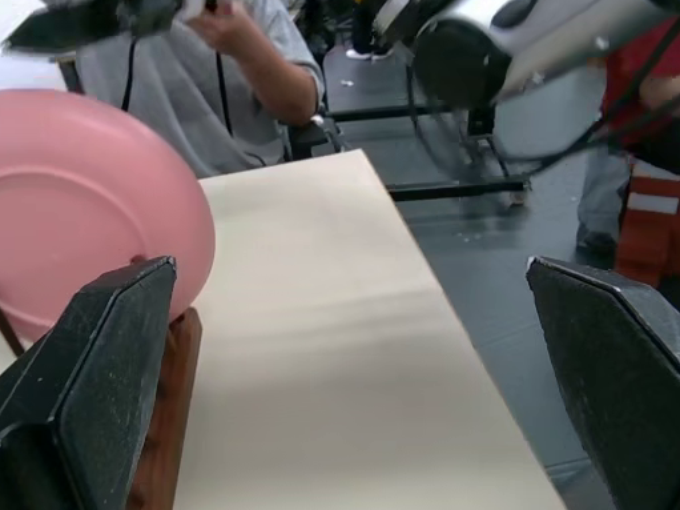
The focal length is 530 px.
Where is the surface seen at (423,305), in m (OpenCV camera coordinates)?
(0.062, 0.038, 0.398)

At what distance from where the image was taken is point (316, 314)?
1.321 feet

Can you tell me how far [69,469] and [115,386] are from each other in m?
0.013

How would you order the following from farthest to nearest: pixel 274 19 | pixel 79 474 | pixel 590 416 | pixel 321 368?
1. pixel 274 19
2. pixel 321 368
3. pixel 590 416
4. pixel 79 474

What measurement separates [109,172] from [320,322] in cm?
18.3

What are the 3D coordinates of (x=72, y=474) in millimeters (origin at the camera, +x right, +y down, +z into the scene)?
(-32, 26, 61)

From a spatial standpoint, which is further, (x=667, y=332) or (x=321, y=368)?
(x=321, y=368)

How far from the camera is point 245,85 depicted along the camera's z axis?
0.896m

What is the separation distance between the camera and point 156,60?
2.756ft

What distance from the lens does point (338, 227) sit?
20.21 inches

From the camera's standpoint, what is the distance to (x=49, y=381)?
0.061 metres

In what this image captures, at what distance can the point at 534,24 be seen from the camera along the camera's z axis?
0.302 meters

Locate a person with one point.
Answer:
(216,63)

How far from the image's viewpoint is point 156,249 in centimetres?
32.3

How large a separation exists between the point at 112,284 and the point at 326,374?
27.9cm

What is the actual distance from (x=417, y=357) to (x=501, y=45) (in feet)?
0.661

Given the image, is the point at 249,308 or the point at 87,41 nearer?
the point at 87,41

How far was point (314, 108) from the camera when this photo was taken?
3.082 feet
